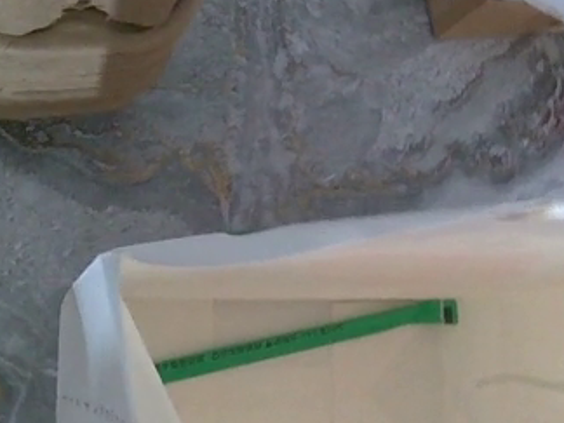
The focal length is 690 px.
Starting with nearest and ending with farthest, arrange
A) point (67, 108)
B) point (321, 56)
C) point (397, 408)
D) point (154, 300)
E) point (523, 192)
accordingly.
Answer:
1. point (67, 108)
2. point (154, 300)
3. point (397, 408)
4. point (321, 56)
5. point (523, 192)

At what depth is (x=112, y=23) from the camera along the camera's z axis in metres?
0.243

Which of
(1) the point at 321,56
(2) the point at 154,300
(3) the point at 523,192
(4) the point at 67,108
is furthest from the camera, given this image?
(3) the point at 523,192

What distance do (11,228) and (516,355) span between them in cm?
25.2

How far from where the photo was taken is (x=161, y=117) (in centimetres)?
36.8

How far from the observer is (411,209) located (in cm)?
40.6

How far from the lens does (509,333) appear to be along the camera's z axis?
12.99 inches

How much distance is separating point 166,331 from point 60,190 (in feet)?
0.289

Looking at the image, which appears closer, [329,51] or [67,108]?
[67,108]

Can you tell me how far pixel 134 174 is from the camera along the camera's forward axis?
14.11 inches

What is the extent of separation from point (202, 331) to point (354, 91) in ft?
0.548

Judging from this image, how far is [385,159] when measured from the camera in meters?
0.407

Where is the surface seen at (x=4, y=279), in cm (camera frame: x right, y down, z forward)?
(-13.2, 3.3, 33.0)

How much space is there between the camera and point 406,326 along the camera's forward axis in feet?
1.269

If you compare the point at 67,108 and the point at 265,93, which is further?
the point at 265,93

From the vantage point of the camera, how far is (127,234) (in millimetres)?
352

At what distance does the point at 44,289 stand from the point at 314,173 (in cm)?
15.7

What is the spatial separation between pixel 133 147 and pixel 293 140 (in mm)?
89

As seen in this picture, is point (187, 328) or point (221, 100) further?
point (221, 100)

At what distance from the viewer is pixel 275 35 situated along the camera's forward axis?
15.64 inches

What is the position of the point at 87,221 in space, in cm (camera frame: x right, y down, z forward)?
(-9.7, 0.5, 34.7)

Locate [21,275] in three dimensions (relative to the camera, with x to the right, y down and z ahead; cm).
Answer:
(-12.5, 3.1, 33.3)

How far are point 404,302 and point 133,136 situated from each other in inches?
6.88
